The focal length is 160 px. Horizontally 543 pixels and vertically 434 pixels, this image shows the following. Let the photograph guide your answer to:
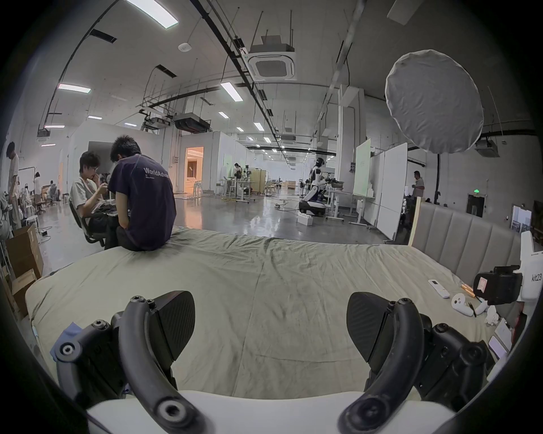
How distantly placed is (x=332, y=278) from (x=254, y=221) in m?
2.853

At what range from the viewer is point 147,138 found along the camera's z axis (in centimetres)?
520.2

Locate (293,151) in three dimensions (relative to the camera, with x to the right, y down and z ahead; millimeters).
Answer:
(1016, -3077, 7025)

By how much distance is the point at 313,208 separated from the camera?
401.8 cm

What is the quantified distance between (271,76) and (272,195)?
15.742 ft

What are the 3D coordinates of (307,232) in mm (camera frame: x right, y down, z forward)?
(628, 265, 2776)

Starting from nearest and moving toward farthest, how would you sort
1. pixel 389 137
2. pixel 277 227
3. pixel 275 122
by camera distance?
pixel 277 227, pixel 389 137, pixel 275 122

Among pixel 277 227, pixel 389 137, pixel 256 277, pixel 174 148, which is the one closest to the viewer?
pixel 256 277

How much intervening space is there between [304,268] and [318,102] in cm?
733.2

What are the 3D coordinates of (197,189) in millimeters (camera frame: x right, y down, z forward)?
(-3047, -1165, 6086)

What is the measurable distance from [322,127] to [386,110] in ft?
10.665

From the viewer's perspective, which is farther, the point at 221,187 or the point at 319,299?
the point at 221,187

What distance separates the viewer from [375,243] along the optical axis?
2369 mm

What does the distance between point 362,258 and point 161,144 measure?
8425mm

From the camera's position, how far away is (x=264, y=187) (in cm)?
704.4

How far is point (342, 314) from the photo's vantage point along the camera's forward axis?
39.8 cm

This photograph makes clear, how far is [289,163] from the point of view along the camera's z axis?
6960mm

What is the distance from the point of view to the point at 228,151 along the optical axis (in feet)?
23.426

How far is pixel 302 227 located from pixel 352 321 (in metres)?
3.035

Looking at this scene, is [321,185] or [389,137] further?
[389,137]

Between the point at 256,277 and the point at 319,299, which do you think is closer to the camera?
the point at 319,299

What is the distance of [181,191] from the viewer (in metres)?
6.802

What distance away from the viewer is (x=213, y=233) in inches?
39.59
